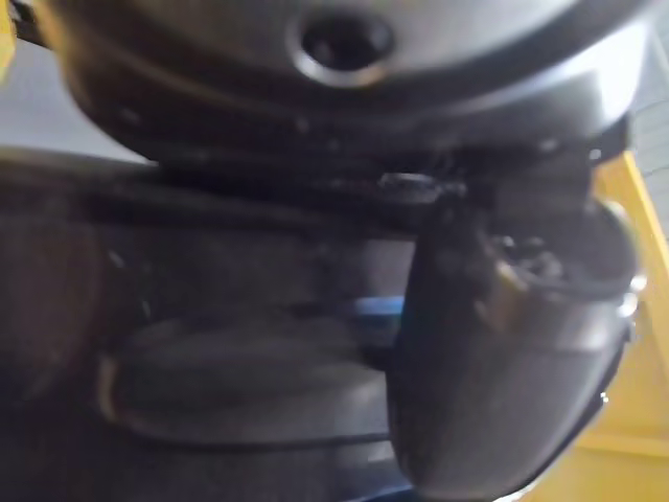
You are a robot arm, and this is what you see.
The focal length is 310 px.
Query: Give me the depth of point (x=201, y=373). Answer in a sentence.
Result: The z-distance from the camera to point (x=201, y=373) is 77 mm.
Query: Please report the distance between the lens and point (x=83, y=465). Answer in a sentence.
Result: Point (x=83, y=465) has a depth from the camera of 71 mm.
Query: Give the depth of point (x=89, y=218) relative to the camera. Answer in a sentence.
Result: The scene depth at point (x=89, y=218) is 67 mm.
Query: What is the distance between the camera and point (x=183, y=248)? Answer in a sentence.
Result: The photo places point (x=183, y=248) at a depth of 73 mm.
